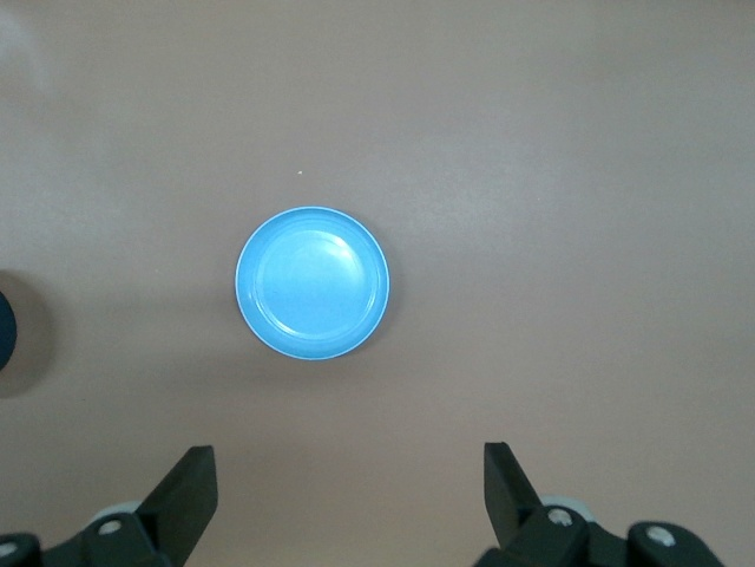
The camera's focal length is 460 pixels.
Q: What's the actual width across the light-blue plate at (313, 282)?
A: ~0.20 m.
